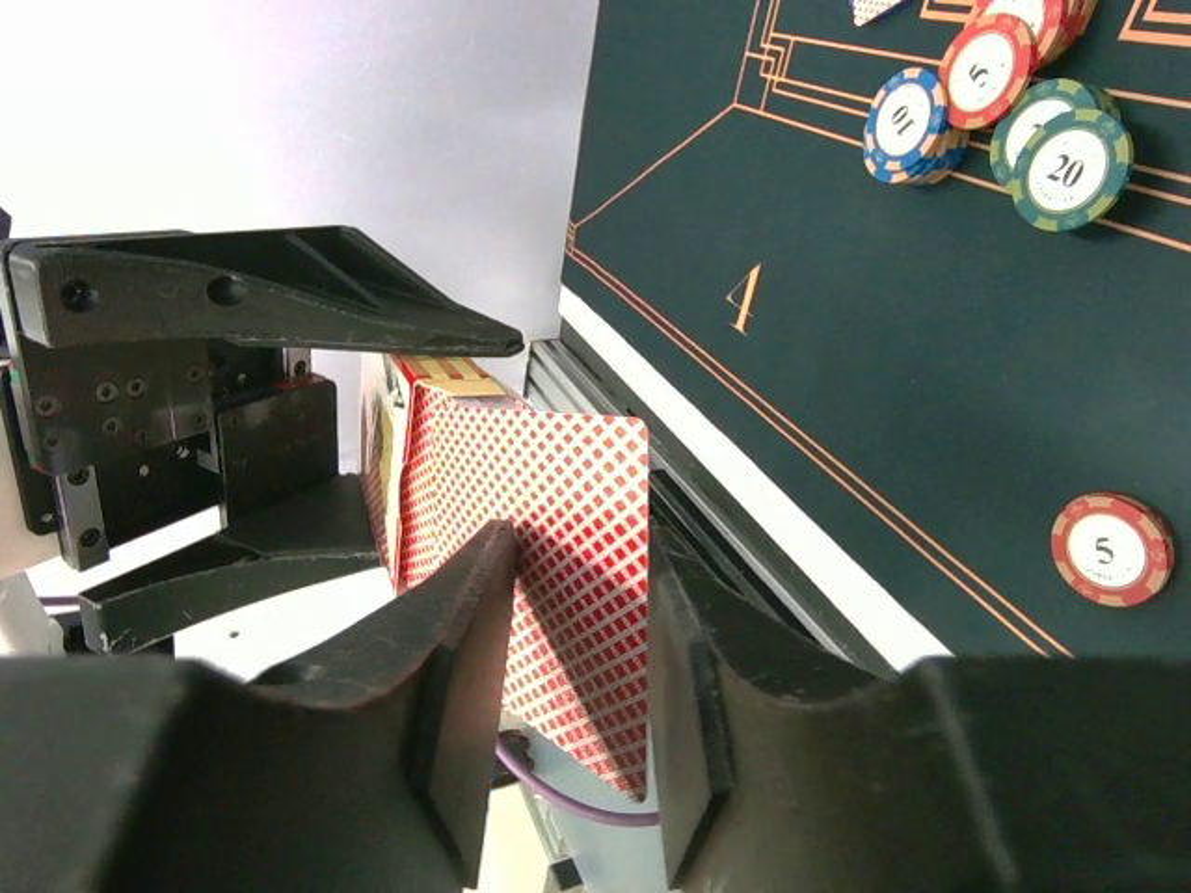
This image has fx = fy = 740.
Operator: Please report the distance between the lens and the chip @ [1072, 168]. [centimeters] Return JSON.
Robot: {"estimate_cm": 24.8}
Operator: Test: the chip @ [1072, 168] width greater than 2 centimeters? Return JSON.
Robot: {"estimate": true}
